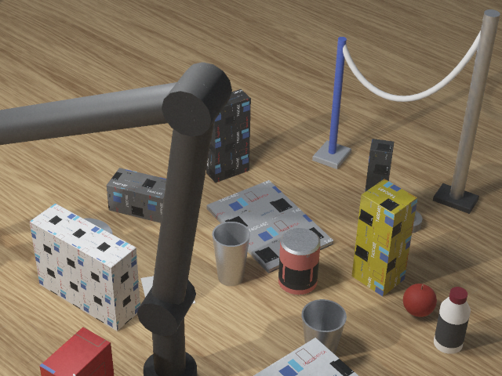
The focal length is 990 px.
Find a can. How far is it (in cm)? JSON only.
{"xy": [299, 261], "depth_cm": 179.4}
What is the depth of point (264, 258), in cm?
191.4
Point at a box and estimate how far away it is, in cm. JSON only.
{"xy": [383, 236], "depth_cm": 177.4}
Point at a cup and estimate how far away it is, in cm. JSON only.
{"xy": [230, 251], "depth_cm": 180.0}
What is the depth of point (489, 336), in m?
1.78
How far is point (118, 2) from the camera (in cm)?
272.0
